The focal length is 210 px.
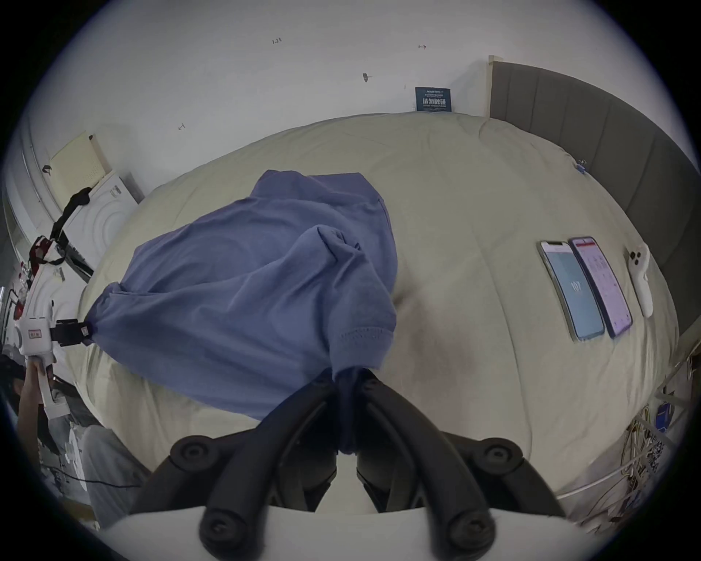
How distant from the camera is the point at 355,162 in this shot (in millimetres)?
366

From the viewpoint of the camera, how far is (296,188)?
0.280m

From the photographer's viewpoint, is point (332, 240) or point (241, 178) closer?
point (332, 240)

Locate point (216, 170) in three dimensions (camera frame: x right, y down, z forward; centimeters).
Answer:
(-48.2, -39.9, 57.6)

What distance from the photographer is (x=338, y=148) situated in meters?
0.433

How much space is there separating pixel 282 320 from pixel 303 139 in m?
0.620

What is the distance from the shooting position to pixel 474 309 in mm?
174

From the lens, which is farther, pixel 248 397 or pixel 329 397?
pixel 248 397

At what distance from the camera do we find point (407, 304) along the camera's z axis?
0.189 meters

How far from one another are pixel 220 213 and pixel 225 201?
12.7 cm

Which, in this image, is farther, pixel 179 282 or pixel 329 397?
pixel 179 282

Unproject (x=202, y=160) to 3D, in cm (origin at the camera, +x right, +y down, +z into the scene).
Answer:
(-81.8, -66.2, 82.6)

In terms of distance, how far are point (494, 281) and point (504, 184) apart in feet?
0.717

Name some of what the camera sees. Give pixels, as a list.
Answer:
- grey headboard (592, 153)
- white controller (641, 281)
- sleeve hem (360, 337)

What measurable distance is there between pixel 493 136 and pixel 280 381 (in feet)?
2.359

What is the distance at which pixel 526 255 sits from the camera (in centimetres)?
19.3

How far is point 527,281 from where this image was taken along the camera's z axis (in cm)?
17.6

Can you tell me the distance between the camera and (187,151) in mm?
764
